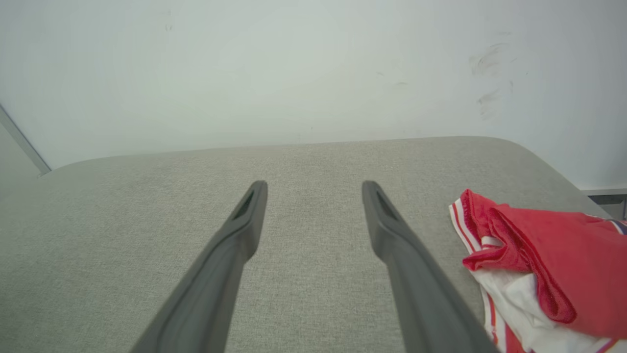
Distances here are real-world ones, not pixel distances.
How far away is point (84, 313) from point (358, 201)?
33.8cm

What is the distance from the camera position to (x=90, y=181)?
47.8 centimetres

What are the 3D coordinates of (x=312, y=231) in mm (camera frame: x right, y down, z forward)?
(0, 70, 294)

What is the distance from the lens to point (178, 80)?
0.635m

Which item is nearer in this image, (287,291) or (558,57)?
(287,291)

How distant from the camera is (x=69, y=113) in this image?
0.729 meters

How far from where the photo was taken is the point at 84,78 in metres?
0.657

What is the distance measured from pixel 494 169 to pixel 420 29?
0.357m

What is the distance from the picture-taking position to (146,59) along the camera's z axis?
61.2cm

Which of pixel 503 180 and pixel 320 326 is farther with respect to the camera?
pixel 503 180

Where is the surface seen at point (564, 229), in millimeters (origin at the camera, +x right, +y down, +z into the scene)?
(240, 53, 217)

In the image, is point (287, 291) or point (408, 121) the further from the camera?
point (408, 121)

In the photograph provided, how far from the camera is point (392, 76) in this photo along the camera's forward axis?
586 mm

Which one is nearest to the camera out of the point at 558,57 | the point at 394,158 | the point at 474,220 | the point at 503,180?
the point at 474,220

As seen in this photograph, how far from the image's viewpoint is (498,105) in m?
0.599

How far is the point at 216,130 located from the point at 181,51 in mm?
219

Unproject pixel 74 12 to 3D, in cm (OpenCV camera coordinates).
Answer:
(-59.3, -40.4, 56.0)

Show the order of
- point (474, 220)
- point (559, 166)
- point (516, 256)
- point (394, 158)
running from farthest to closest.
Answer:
point (559, 166) → point (394, 158) → point (474, 220) → point (516, 256)

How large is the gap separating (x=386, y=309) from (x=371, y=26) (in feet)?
1.830

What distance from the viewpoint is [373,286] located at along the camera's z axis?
234 mm

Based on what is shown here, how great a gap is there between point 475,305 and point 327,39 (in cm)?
56.2

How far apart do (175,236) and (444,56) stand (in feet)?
2.131

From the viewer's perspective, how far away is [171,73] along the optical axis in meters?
0.627
